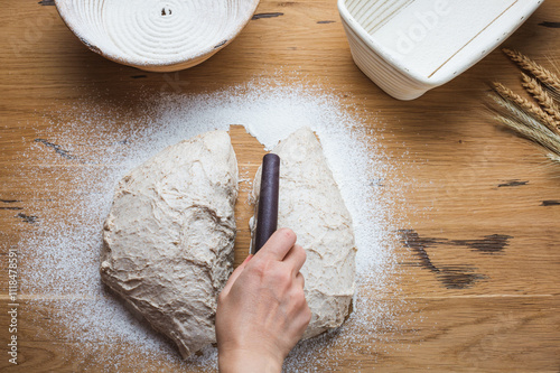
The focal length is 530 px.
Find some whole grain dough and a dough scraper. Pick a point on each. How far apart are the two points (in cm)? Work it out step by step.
Whole grain dough: pixel (175, 236), depth: about 56.4 cm
Dough scraper: pixel (267, 201), depth: about 53.7 cm
Gap across the image: about 10.7 cm
Depth gap = 56.4 - 53.7 = 2.7 cm
Straight-line distance = sqrt(gap across the image^2 + depth gap^2) = sqrt(10.7^2 + 2.7^2) = 11.0 cm
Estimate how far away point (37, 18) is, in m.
0.664
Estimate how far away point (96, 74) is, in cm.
66.2
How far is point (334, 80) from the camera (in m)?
0.671
